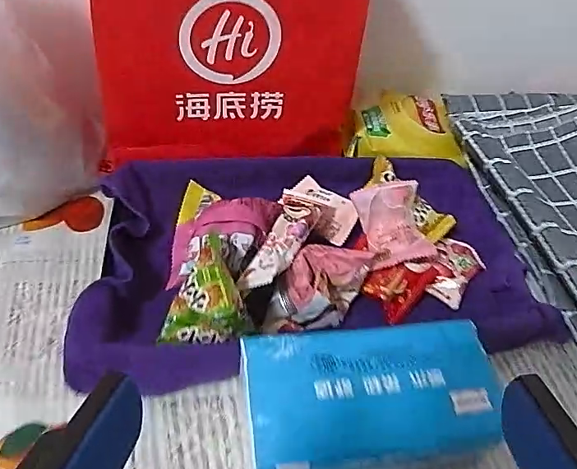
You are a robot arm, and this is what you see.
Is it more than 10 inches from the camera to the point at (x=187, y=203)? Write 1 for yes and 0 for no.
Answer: 1
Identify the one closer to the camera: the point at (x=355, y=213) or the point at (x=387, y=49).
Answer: The point at (x=355, y=213).
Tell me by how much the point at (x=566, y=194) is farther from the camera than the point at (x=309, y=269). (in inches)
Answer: 5.1 inches.
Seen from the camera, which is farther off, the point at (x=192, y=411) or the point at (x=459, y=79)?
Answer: The point at (x=459, y=79).
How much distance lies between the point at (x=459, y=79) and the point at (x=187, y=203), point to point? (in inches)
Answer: 15.9 inches.
